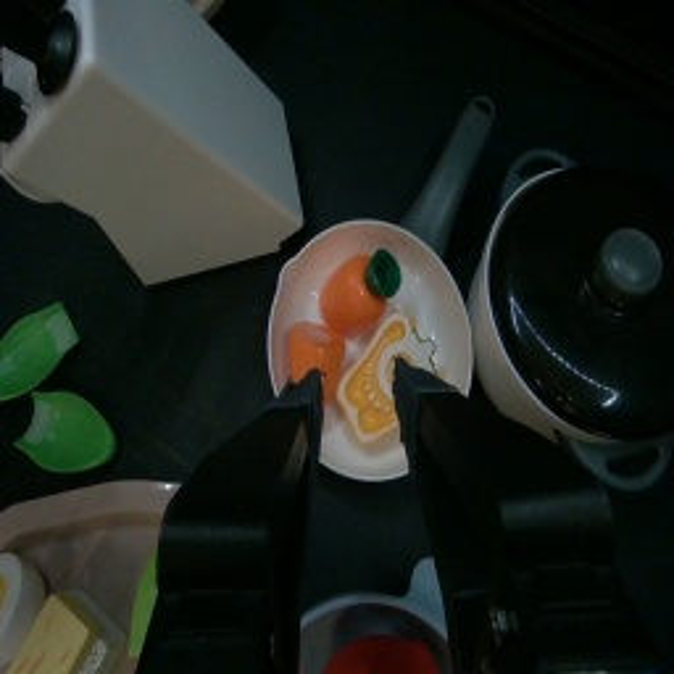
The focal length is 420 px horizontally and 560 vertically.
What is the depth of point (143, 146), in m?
0.185
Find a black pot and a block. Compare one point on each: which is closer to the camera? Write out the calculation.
Black pot: at (593, 290), depth: about 20.2 cm
Block: at (156, 132), depth: about 18.2 cm
Comparison: 18.2 < 20.2
Closer to the camera: block
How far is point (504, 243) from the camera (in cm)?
22.4
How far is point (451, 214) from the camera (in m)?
0.268
